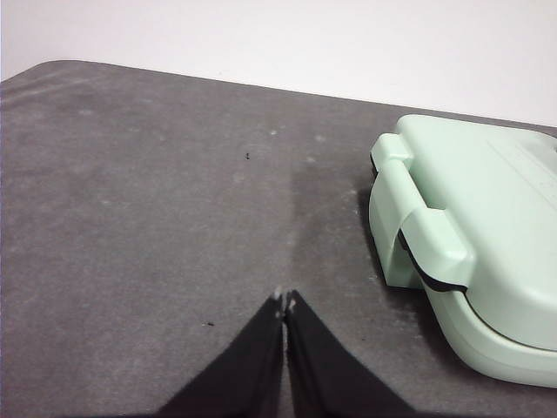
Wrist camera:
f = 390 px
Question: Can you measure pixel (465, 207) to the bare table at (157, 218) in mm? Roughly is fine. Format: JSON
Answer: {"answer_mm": 237}

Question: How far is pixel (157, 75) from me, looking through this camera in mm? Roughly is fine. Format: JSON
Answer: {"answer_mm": 653}

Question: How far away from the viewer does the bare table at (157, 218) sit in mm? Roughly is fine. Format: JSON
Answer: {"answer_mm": 334}

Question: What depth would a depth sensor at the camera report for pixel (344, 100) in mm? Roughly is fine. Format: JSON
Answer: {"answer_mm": 682}

